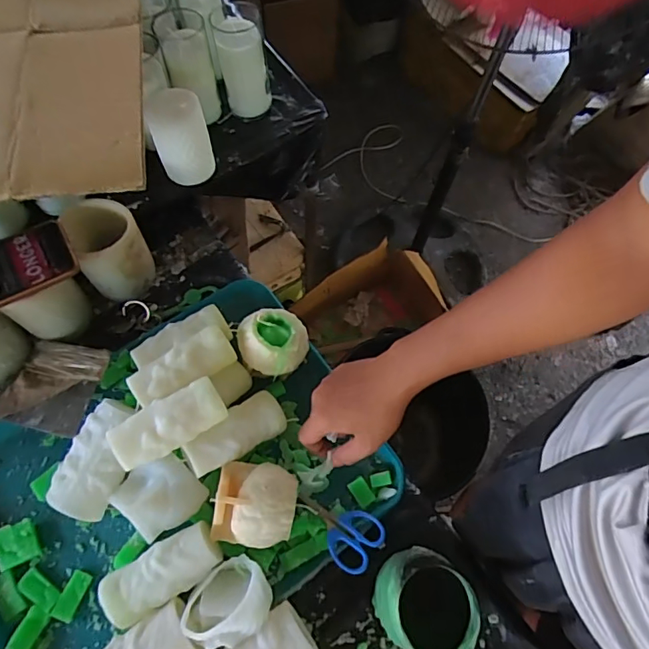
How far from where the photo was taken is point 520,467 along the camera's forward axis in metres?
0.467

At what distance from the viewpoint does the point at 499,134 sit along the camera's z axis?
1.600 metres

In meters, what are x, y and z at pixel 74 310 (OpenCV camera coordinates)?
(-0.304, -0.017, 0.582)

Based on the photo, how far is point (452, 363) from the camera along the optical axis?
451 mm

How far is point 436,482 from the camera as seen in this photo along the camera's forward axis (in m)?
1.167

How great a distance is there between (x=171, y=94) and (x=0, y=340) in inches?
13.96

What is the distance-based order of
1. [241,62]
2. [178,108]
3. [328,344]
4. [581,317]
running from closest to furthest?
1. [581,317]
2. [178,108]
3. [241,62]
4. [328,344]

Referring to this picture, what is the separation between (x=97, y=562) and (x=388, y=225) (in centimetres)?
120.1

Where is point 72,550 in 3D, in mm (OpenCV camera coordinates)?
(-273, 245, 520)

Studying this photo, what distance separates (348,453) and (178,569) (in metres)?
0.201

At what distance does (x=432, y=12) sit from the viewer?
1.666 meters

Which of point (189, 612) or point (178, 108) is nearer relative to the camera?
point (189, 612)

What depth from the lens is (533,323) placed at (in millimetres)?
414

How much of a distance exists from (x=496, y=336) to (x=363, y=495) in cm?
24.6

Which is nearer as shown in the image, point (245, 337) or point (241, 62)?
point (245, 337)

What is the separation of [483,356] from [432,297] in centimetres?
92.5

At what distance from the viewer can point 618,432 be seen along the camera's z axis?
0.371 meters

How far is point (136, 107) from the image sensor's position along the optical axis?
1.667ft

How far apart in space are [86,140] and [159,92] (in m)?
0.147

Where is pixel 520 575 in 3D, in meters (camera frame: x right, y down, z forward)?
(0.197, 0.252, 0.481)

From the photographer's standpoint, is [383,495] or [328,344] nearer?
[383,495]

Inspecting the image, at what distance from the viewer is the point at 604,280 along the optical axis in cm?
37.2

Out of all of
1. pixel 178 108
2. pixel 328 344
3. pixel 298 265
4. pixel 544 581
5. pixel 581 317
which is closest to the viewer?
pixel 581 317
